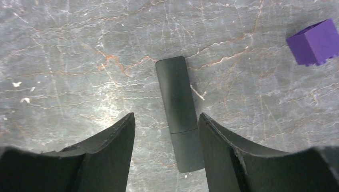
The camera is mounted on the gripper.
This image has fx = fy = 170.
Q1. Relative to the hand, does the purple cube seen at 315,42 fall on the left or right?
A1. Right.

Q2. Question for the scene: gripper goes 2 inches ahead in its facing direction — is the purple cube seen at 315,42 still beyond it?
A2. Yes.

